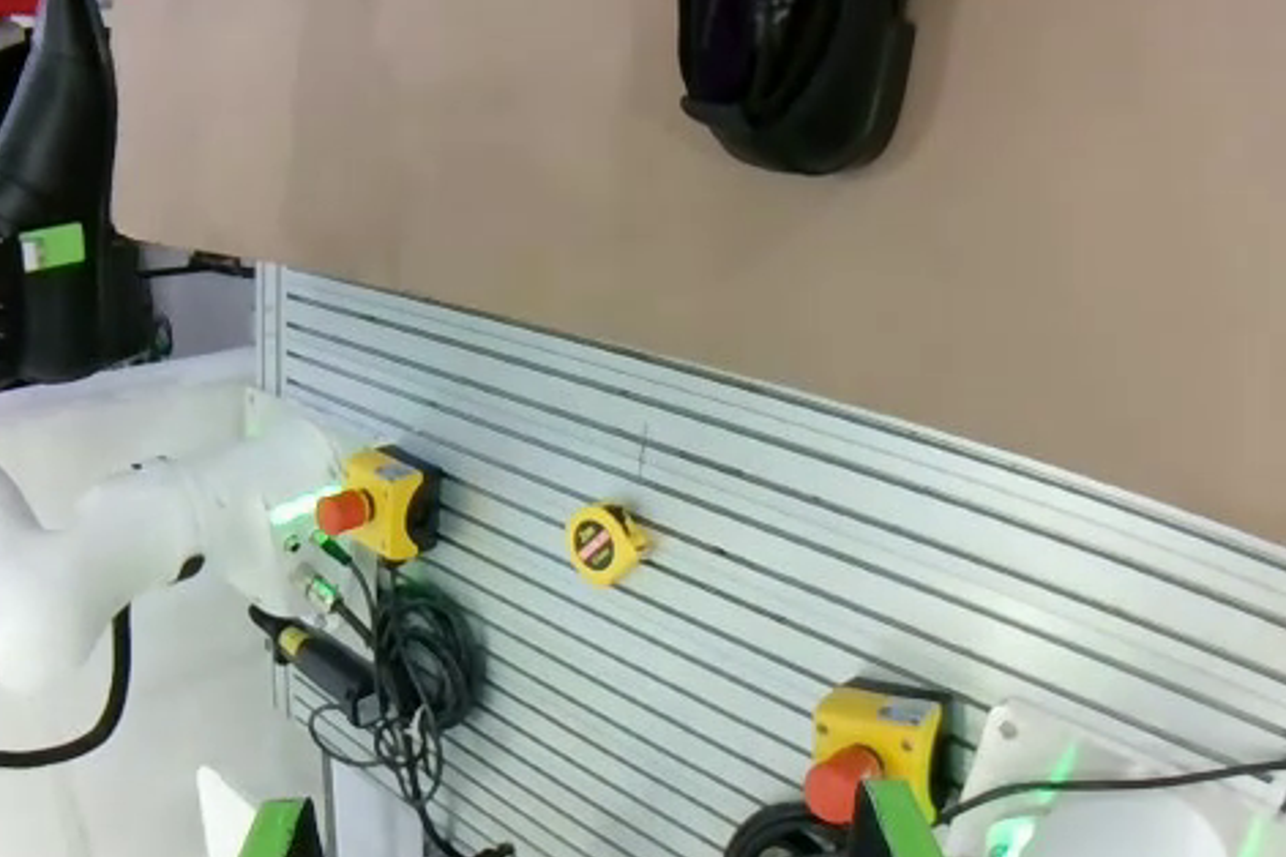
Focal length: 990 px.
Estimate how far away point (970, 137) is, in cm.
37.3
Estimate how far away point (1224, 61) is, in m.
0.29
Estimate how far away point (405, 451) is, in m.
0.90
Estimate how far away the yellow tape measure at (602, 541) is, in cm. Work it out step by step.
Actual size ≈ 5.9 cm
Edges: (579, 510), (627, 574)
Size in the image = √((627 − 579)² + (574 − 510)²) = 80 px
Distance from the camera = focal length × actual size / size in the image = 990 × 5.9 / 80 = 73.0 cm
